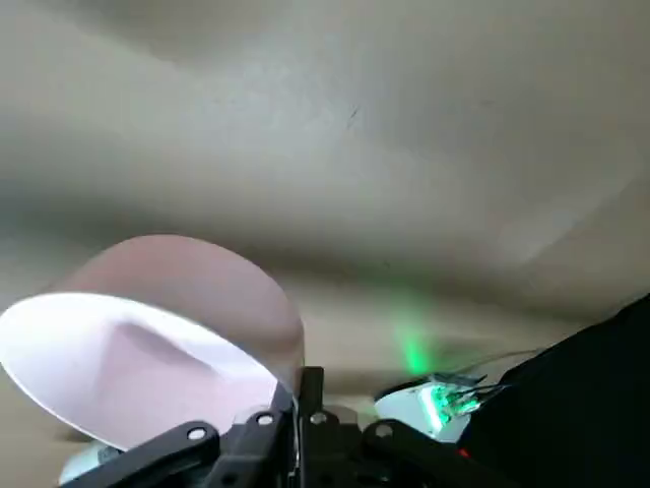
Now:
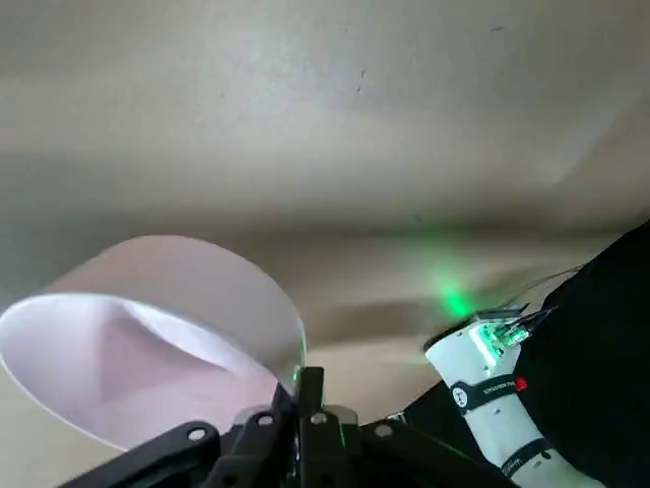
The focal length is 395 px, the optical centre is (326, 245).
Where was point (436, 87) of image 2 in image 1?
[421, 145]
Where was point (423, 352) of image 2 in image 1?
[373, 402]
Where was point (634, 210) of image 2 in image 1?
[597, 306]
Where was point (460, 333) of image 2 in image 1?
[413, 391]
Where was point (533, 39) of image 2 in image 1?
[517, 122]
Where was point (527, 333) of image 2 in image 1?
[478, 405]
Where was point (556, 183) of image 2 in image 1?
[524, 261]
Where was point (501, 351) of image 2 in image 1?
[449, 417]
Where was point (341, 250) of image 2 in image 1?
[307, 279]
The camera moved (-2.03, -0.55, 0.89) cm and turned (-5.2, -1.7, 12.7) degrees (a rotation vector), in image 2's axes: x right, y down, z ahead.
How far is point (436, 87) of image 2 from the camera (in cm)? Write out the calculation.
Same point in image 1: (421, 145)
Lens distortion: small
Without the rotation = (421, 145) rotated by (5.2, 1.7, -12.7) degrees = (407, 85)
Shift in x = 407 − 436 = -29 px
Pixels from centre = 407 − 326 = 81 px
Depth = (focal length × move right − pixels from centre × move ahead) / shift = (395 × (-2.03) − 81 × 0.89) / (-29) = (-801.85 − 72.09) / (-29) = -873.94 / (-29) = 30.1 cm
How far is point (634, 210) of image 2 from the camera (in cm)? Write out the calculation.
Same point in image 1: (597, 306)
Lens distortion: small
Without the rotation = (597, 306) rotated by (5.2, 1.7, -12.7) degrees = (617, 208)
Shift in x = 617 − 634 = -17 px
Pixels from centre = 617 − 326 = 291 px
Depth = (focal length × move right − pixels from centre × move ahead) / shift = (395 × (-2.03) − 291 × 0.89) / (-17) = (-801.85 − 258.99) / (-17) = -1060.84 / (-17) = 62.4 cm
